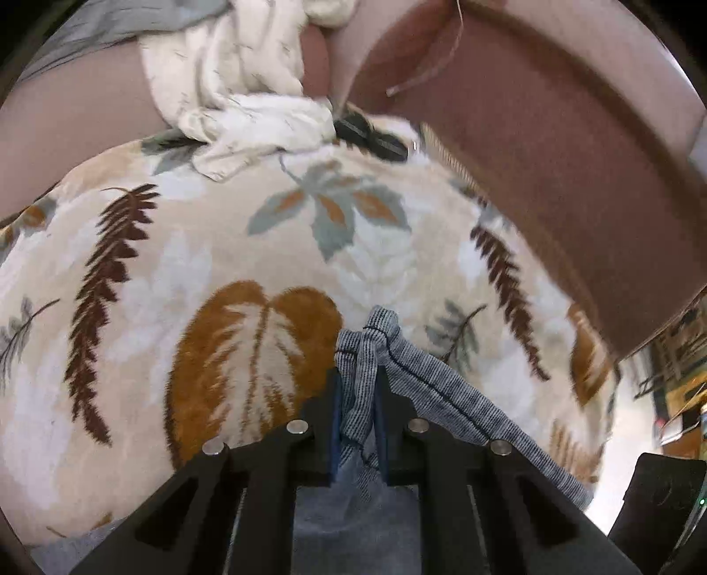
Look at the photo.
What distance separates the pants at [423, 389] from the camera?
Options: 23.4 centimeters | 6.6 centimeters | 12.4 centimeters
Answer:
12.4 centimeters
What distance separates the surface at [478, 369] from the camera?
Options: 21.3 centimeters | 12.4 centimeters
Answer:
21.3 centimeters
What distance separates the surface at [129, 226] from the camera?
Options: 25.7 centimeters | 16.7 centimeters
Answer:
16.7 centimeters
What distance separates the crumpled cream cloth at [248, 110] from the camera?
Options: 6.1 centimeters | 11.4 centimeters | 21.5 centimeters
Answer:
21.5 centimeters
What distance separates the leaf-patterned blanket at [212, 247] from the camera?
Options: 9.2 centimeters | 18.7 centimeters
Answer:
18.7 centimeters
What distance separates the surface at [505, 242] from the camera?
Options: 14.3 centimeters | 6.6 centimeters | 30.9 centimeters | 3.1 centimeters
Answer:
30.9 centimeters
